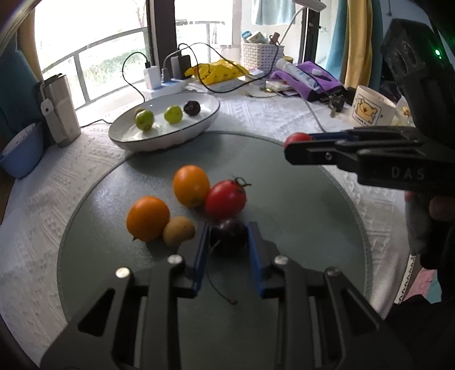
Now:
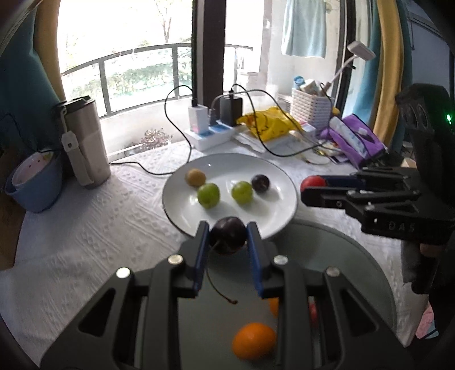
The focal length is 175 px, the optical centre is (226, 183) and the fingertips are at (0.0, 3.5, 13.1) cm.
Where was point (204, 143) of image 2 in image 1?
[155, 94]
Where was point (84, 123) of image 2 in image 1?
[57, 92]
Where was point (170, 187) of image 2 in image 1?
[118, 122]
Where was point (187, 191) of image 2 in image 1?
[131, 123]
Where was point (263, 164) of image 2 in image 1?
[199, 96]
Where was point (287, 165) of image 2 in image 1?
[228, 99]
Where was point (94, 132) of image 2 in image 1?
[65, 98]
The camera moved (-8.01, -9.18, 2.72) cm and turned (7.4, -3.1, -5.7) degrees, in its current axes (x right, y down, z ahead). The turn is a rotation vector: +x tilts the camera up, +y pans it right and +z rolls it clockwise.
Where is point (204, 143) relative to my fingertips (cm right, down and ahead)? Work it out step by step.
Same point in image 1: (155, 94)
Lens distortion: too large to triangulate
Estimated depth ~ 35.6 cm
Right of the camera ~ -4.6 cm
Down from the camera ~ -8.3 cm
From the fingertips = (right, down, depth) - fingertips = (-4.6, -8.3, 35.6) - (0.0, 3.5, 13.1) = (-4.6, -11.8, 22.5) cm
Is that point where the fingertips would close? no
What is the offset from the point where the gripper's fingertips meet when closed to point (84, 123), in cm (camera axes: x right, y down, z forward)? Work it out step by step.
Same point in image 1: (57, 92)
Lens distortion: too large to triangulate
Estimated depth ~ 19.5 cm
Right of the camera ~ -22.4 cm
Down from the camera ~ -9.5 cm
From the fingertips = (right, down, depth) - fingertips = (-22.4, -9.5, 19.5) - (0.0, 3.5, 13.1) = (-22.4, -13.0, 6.4) cm
Is that point where the fingertips would close? no
